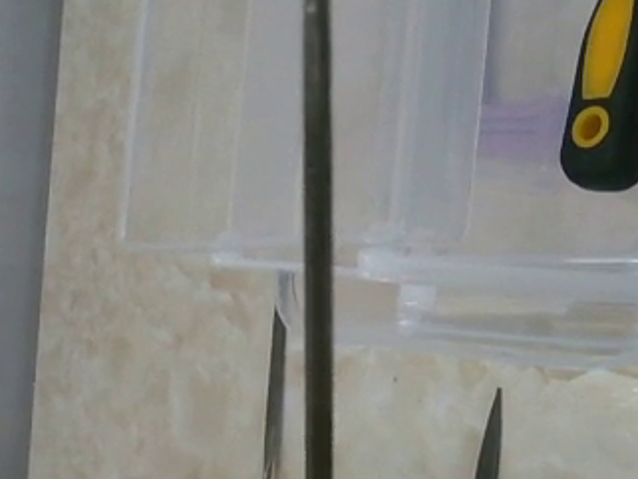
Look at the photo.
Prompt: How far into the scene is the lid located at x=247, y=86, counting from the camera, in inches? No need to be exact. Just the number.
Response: 17

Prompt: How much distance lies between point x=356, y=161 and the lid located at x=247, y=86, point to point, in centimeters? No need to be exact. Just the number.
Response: 11

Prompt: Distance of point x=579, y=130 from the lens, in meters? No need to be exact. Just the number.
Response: 0.16

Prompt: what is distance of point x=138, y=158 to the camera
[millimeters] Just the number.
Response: 534

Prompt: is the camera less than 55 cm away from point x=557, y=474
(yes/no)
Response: yes

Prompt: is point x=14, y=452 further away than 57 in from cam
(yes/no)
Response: no

